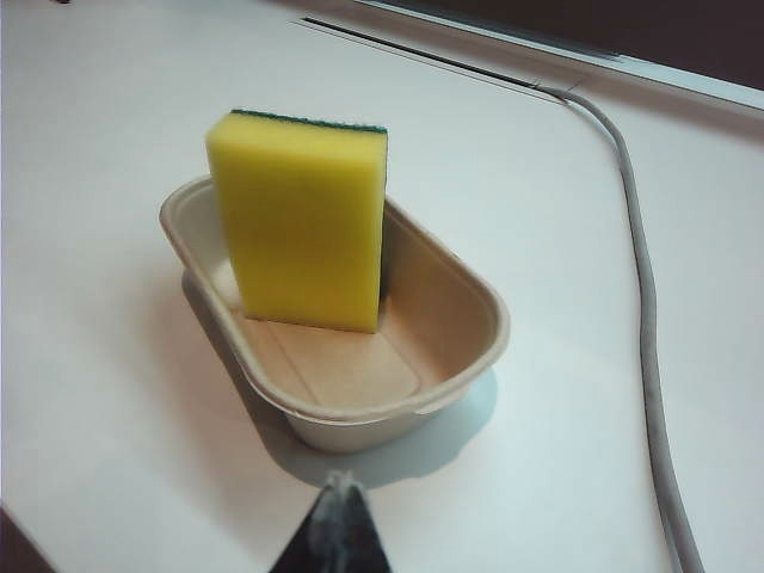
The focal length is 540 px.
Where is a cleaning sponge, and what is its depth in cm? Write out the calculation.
Position in the image: (299, 182)
Endpoints: (223, 216), (381, 225)
Size in the image = √((381 − 223)² + (225 − 216)²) = 158 px
True size ≈ 6.8 cm
Depth = focal length × true size / size in the image = 540 × 6.8 / 158 = 23.2 cm
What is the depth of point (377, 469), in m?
0.222
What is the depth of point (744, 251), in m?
0.368
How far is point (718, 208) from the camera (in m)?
0.412
